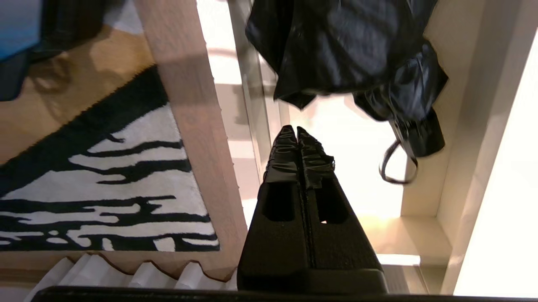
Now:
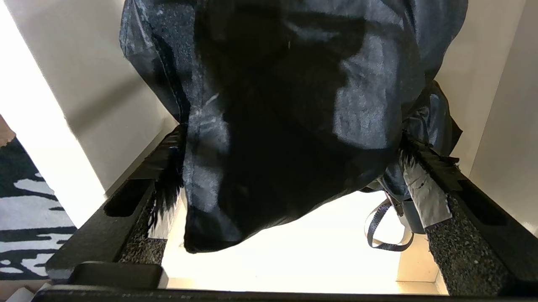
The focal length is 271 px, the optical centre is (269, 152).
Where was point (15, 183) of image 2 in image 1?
[70, 159]
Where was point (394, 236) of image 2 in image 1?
[399, 171]
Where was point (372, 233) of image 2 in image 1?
[381, 168]
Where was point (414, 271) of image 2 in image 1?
[417, 205]
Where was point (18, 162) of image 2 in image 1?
[75, 139]
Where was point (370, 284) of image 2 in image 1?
[380, 217]
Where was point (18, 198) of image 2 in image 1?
[71, 172]
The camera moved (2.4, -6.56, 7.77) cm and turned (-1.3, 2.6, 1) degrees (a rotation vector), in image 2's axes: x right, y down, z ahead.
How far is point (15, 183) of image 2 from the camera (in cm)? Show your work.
Same point in image 1: (70, 159)
Lens distortion: small
Without the rotation = (70, 159) rotated by (1.3, -2.6, -1) degrees = (51, 157)
Shift in x = 51 - 15 = 36 px
Pixels from centre = 51 - 269 = -218 px
Depth = (focal length * move right - pixels from centre * move ahead) / shift = (271 * 2.4 - (-218) * 7.77) / 36 = (650.4 - (-1693.86)) / 36 = 2344.26 / 36 = 65.1 cm
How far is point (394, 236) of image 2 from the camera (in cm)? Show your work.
Same point in image 1: (399, 171)
Lens distortion: small
Without the rotation = (399, 171) rotated by (1.3, -2.6, -1) degrees = (384, 162)
Shift in y = 162 - 236 = -74 px
Pixels from centre = 162 - 152 = 10 px
Depth = (focal length * move down - pixels from centre * move ahead) / shift = (271 * (-6.56) - 10 * 7.77) / (-74) = (-1777.76 - 77.7) / (-74) = -1855.46 / (-74) = 25.1 cm
